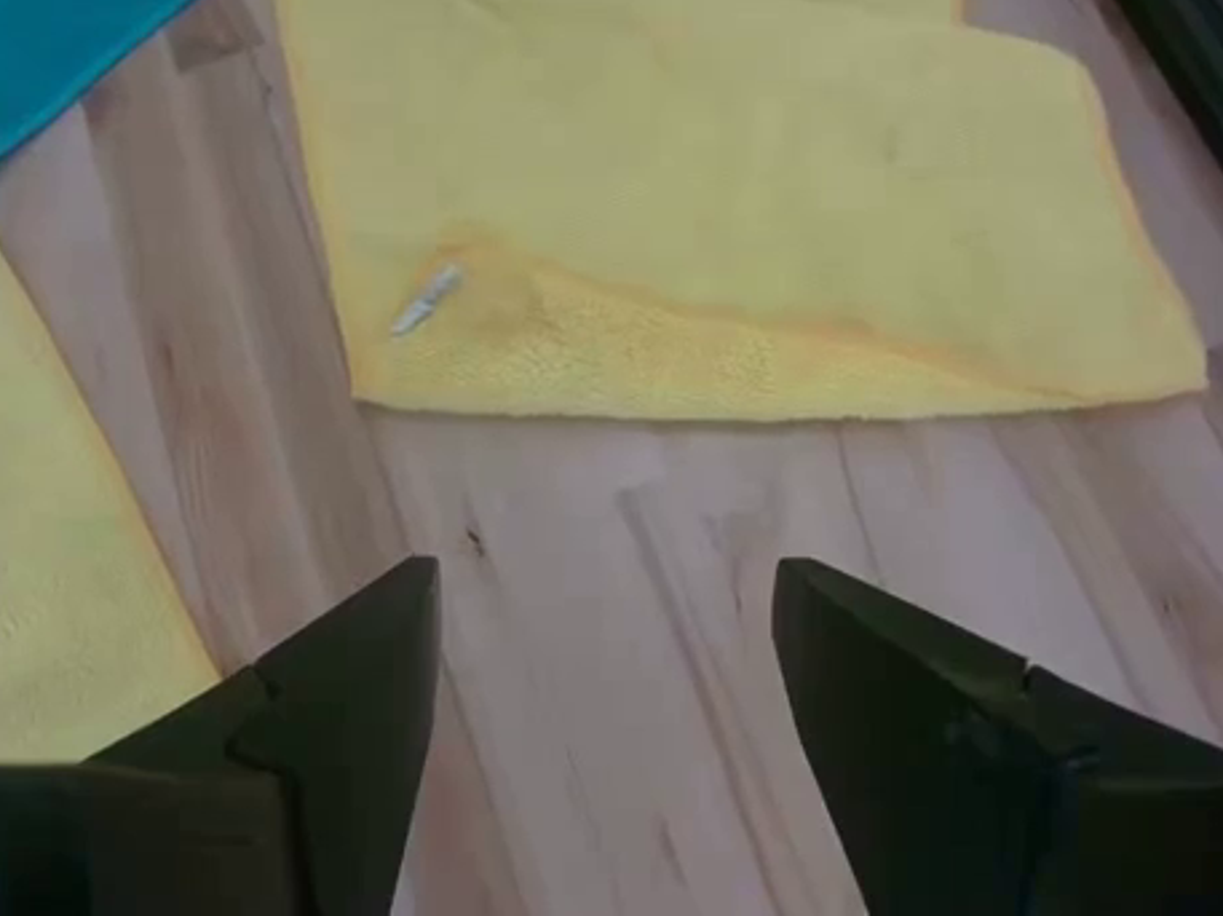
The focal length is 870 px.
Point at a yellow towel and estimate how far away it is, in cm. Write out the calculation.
Location: (764, 202)
Edges: (311, 186), (1122, 186)
Span in pixels = 1122 - 311 = 811 px
True span ~ 30.7 cm
Depth = focal length * true span / span in pixels = 870 * 30.7 / 811 = 32.9 cm
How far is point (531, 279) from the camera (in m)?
0.330
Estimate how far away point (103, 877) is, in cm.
3.8
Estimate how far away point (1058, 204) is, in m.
0.315
